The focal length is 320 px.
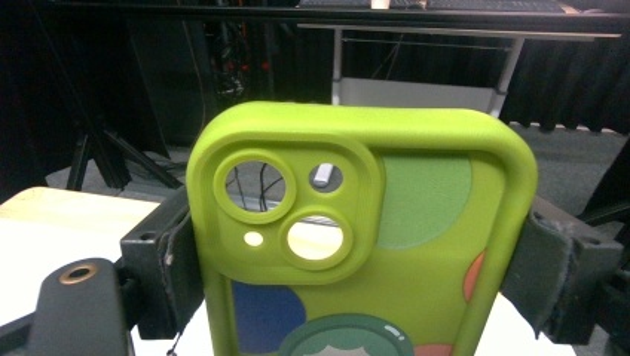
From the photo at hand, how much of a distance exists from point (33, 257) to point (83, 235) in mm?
57

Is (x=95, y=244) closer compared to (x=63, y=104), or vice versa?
(x=95, y=244)

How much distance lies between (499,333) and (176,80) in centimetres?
143.1

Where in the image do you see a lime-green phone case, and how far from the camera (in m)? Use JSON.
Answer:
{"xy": [357, 238], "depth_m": 0.074}

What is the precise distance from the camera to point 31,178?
1.233 meters

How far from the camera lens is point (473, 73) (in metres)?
1.630

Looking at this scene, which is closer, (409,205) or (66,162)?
(409,205)

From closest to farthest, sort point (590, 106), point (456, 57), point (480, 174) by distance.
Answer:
point (480, 174) → point (456, 57) → point (590, 106)

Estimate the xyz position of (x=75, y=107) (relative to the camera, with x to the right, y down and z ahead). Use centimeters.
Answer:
(-95.2, -27.7, 127.4)

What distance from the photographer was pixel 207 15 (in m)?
0.960

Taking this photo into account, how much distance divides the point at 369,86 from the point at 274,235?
160.7 centimetres

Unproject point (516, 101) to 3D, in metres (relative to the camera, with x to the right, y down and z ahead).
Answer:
(1.208, -0.453, 1.917)

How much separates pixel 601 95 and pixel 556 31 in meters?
1.410

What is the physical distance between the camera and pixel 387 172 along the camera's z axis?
71 mm

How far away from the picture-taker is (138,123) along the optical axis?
4.614 ft

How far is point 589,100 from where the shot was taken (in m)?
1.821

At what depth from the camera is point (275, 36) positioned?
1419mm

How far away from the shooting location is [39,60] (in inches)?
46.69
